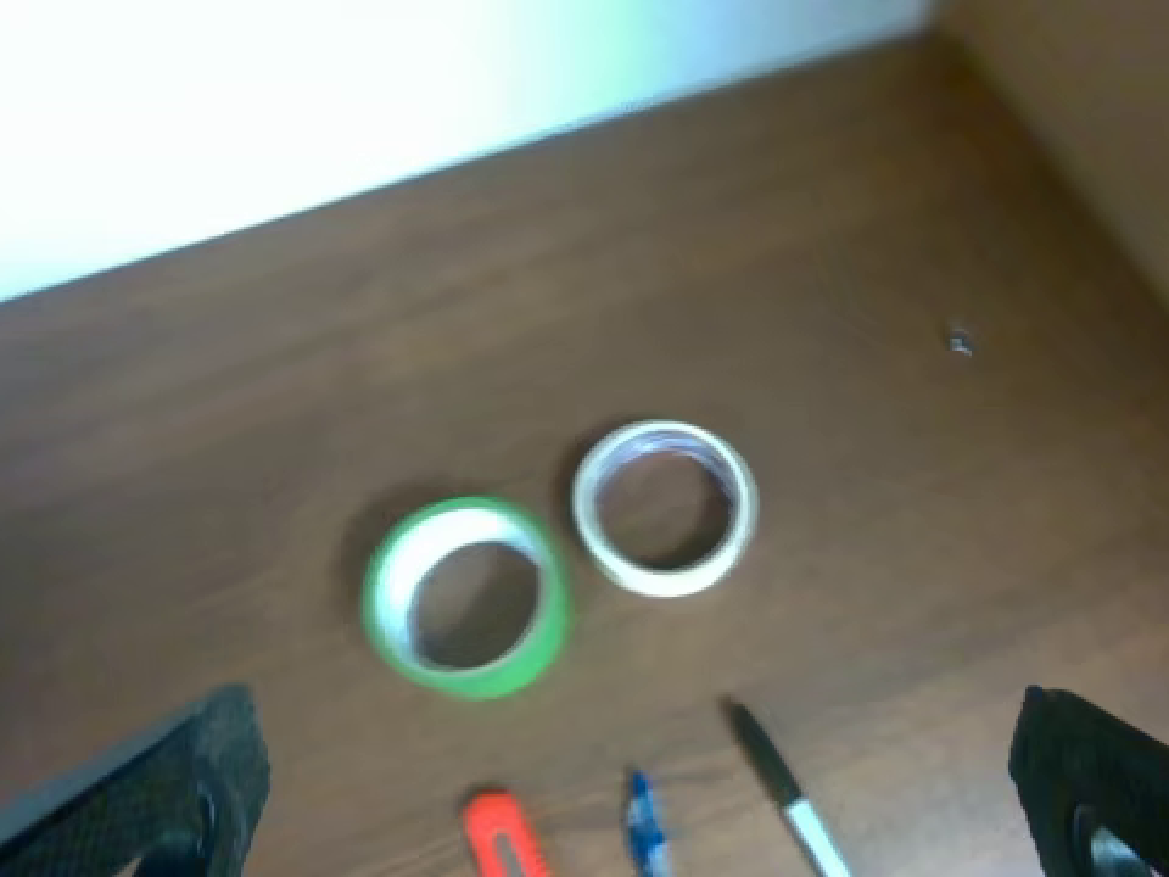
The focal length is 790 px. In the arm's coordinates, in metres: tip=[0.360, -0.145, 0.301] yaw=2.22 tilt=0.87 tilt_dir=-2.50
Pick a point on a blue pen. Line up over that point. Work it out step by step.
Blue pen: at (644, 831)
Going straight down, the gripper lands at: (639, 790)
Gap right in the picture ≈ 0.002 m
Gap up in the picture ≈ -0.017 m
Picture right, in the arm's axes = (cos(yaw), sin(yaw)) = (cos(2.22), sin(2.22)) = (-0.605, 0.797)
Picture up, in the arm's axes = (-sin(yaw), cos(yaw)) = (-0.797, -0.605)
Move = gap right · picture right + gap up · picture up = 0.002 · (-0.605, 0.797) + (-0.017) · (-0.797, -0.605) = (0.012, 0.012) m
Target = tip + move = (0.360, -0.145) + (0.012, 0.012) = (0.372, -0.133) m
Distance to move = √(0.012² + 0.012²) = 0.017 m
Lined up already (within 0.02 m)? 0.017 < 0.02, so yes
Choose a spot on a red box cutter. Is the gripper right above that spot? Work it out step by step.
Red box cutter: at (502, 841)
Going straight down, the gripper lands at: (639, 790)
Gap right in the picture ≈ -0.062 m
Gap up in the picture ≈ -0.022 m
Picture right, in the arm's axes = (cos(yaw), sin(yaw)) = (cos(2.22), sin(2.22)) = (-0.605, 0.797)
Picture up, in the arm's axes = (-sin(yaw), cos(yaw)) = (-0.797, -0.605)
Move = gap right · picture right + gap up · picture up = -0.062 · (-0.605, 0.797) + (-0.022) · (-0.797, -0.605) = (0.055, -0.036) m
Target = tip + move = (0.360, -0.145) + (0.055, -0.036) = (0.415, -0.181) m
Distance to move = √(0.055² + (-0.036)²) = 0.066 m
Lined up (within 0.02 m)? 0.066 ≥ 0.02, so no
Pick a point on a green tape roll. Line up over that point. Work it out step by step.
Green tape roll: at (466, 522)
Going straight down, the gripper lands at: (639, 790)
Gap right in the picture ≈ -0.088 m
Gap up in the picture ≈ 0.122 m
Picture right, in the arm's axes = (cos(yaw), sin(yaw)) = (cos(2.22), sin(2.22)) = (-0.605, 0.797)
Picture up, in the arm's axes = (-sin(yaw), cos(yaw)) = (-0.797, -0.605)
Move = gap right · picture right + gap up · picture up = -0.088 · (-0.605, 0.797) + 0.122 · (-0.797, -0.605) = (-0.044, -0.144) m
Target = tip + move = (0.360, -0.145) + (-0.044, -0.144) = (0.316, -0.289) m
Distance to move = √((-0.044)² + (-0.144)²) = 0.151 m
Lined up already (within 0.02 m)? 0.151 ≥ 0.02, so no
